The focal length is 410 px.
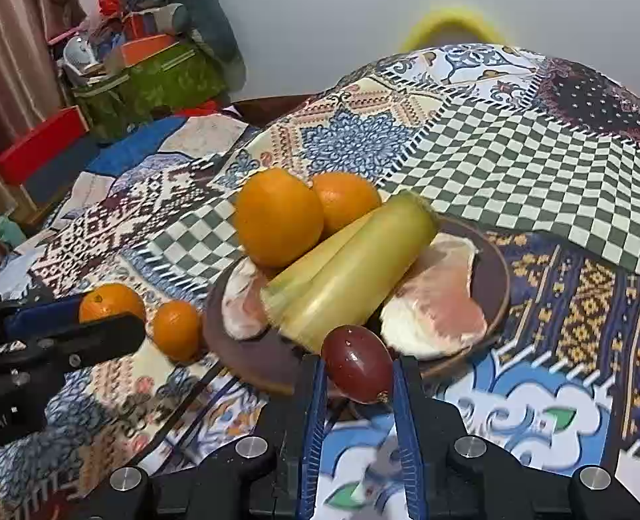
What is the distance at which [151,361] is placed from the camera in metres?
0.251

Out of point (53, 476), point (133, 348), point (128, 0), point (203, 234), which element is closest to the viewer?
point (133, 348)

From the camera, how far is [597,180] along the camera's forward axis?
0.962 ft

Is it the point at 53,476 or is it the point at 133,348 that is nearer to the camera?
the point at 133,348

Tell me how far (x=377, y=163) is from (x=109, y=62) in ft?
4.824

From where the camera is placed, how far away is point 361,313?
0.209 metres

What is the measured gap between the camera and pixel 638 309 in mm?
192

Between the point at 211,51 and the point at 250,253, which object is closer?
the point at 250,253

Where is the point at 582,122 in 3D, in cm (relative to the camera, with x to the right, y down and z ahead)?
(28.9, -15.7, 37.4)

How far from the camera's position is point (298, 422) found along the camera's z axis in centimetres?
8.4

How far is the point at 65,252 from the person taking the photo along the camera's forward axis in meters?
0.398

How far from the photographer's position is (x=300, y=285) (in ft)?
0.763

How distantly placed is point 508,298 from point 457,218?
113mm

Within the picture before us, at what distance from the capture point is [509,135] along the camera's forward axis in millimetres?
373

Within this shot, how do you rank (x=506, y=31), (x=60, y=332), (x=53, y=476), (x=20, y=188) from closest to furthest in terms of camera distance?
(x=60, y=332)
(x=53, y=476)
(x=20, y=188)
(x=506, y=31)

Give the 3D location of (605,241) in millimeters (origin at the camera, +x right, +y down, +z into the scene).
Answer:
(206, -15, 248)

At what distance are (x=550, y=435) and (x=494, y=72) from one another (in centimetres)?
44.8

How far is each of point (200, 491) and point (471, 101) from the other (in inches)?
18.47

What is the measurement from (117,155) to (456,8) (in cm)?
109.9

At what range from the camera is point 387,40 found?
1279mm

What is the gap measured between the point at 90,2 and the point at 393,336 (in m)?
2.274

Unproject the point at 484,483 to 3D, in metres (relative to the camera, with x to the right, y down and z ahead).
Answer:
(0.028, 0.039, 0.060)

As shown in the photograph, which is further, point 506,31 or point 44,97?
point 44,97
